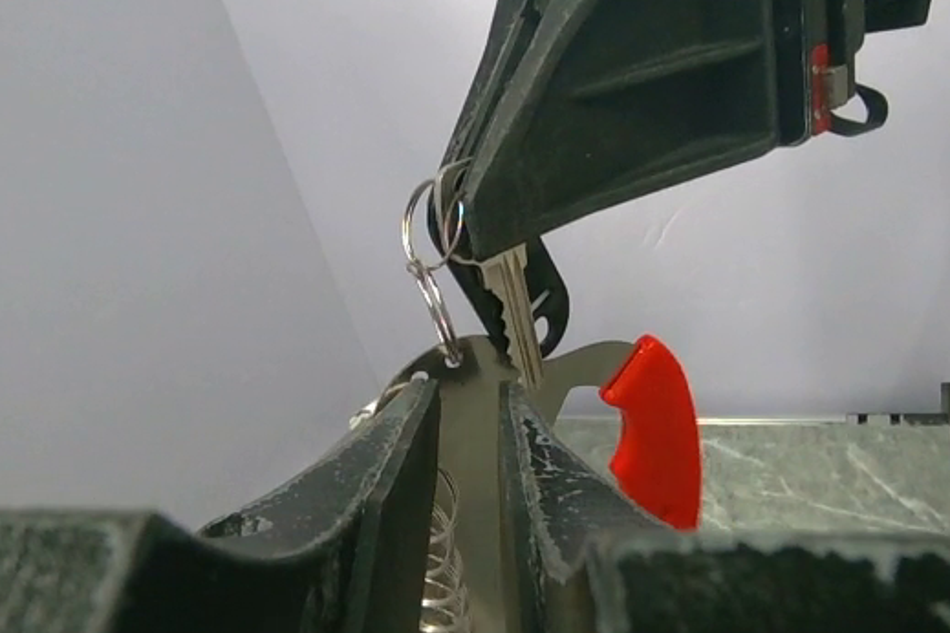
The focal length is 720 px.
> Calling sorted(objects, key=lambda o: o.y) on pixel coordinates with y pointing down, which is first, the red clip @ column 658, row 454 or the silver key @ column 504, row 277?
A. the silver key B. the red clip
A.
> Viewed from the camera, which direction does the red clip move if it trades places with the silver key @ column 504, row 277: right or left?
A. left B. right
A.
> Which is nearer the left edge of the frame, the silver key @ column 504, row 277 or the red clip?
A. the red clip B. the silver key
B.
